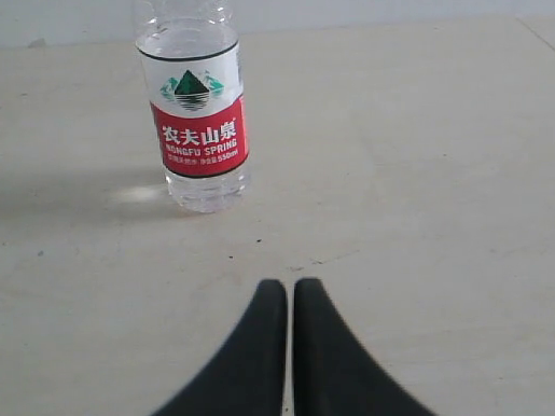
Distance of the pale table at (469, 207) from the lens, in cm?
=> 38.4
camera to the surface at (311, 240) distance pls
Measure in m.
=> 0.365
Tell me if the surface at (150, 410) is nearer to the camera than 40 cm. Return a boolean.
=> True
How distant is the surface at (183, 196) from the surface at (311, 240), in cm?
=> 10.1
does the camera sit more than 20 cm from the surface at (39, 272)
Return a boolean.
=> True
